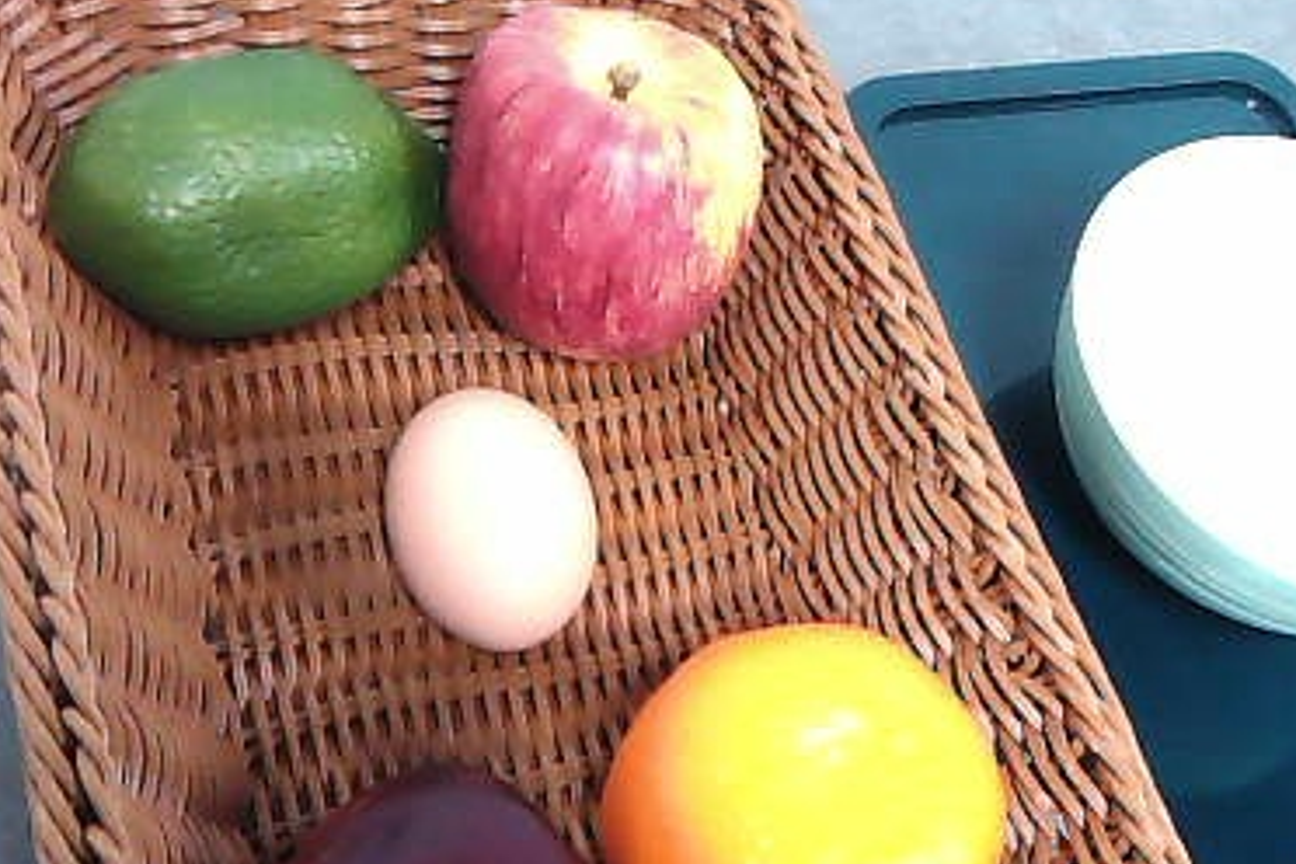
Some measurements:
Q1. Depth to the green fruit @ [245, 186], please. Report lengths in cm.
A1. approx. 32.7 centimetres

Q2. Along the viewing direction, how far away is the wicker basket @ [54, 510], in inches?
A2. approx. 11.2 inches

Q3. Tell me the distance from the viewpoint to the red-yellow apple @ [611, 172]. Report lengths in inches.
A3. approx. 13.0 inches

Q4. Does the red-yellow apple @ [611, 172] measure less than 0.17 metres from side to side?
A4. yes

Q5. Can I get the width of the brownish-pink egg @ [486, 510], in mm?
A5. approx. 43 millimetres

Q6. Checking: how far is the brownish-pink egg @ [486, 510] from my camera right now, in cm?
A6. approx. 32.0 centimetres

